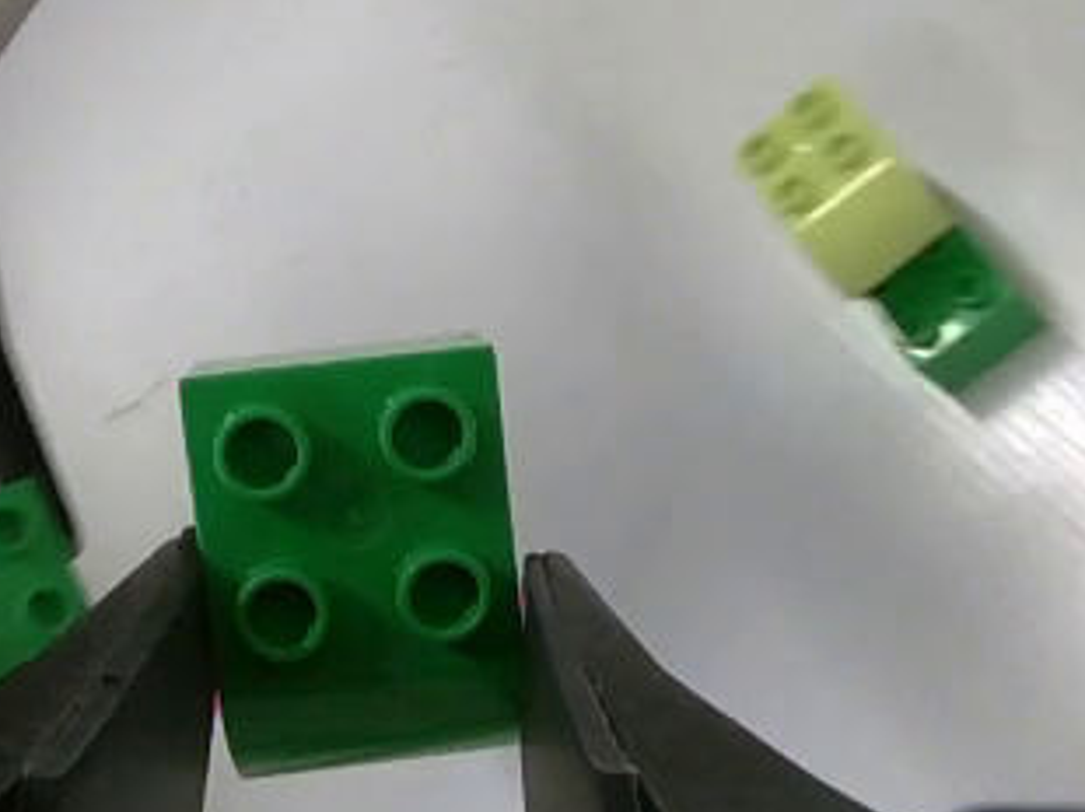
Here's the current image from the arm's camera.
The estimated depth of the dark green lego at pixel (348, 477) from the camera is fourteen centimetres.
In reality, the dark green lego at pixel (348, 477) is three centimetres wide.
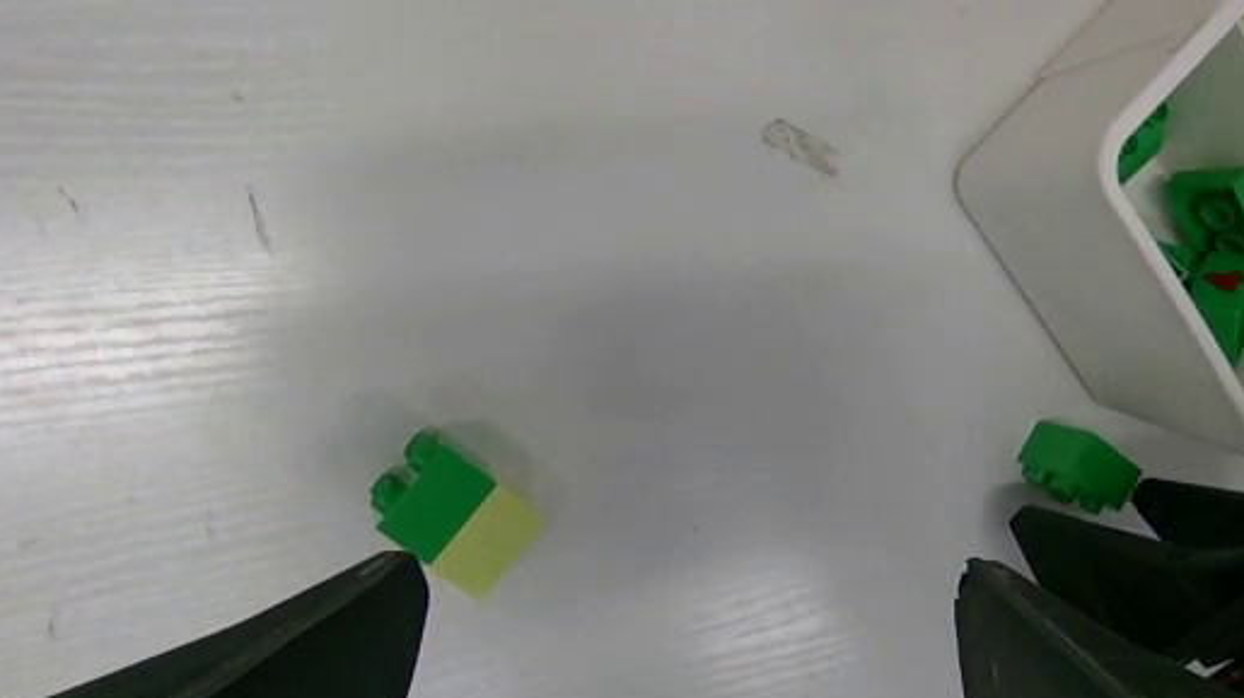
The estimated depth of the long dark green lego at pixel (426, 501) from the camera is twenty-seven centimetres.
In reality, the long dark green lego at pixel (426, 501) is three centimetres wide.
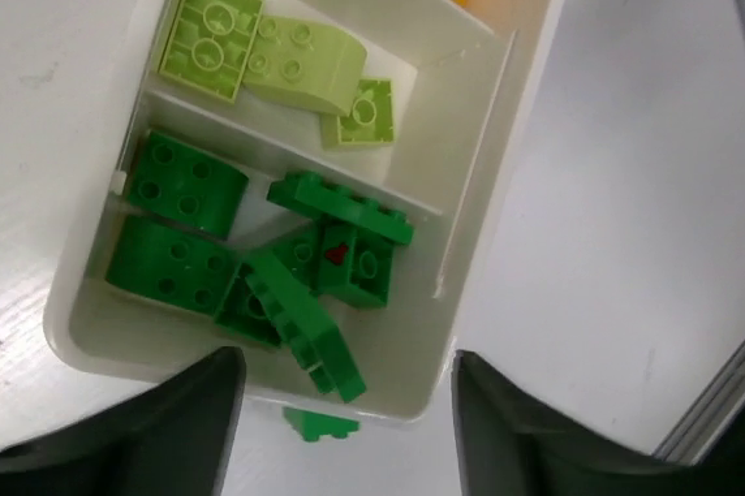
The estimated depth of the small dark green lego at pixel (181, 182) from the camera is twenty-two centimetres.
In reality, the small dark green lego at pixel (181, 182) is three centimetres wide.
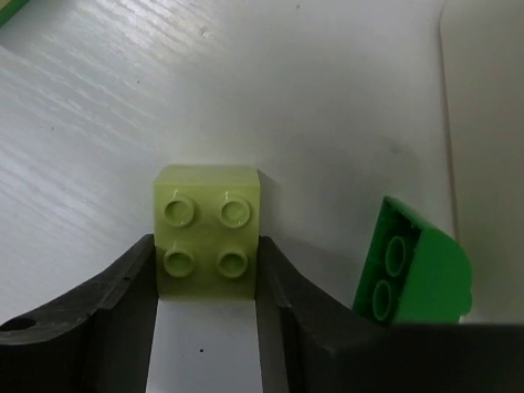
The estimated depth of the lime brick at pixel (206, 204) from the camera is thirteen centimetres.
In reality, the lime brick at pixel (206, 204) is three centimetres wide.
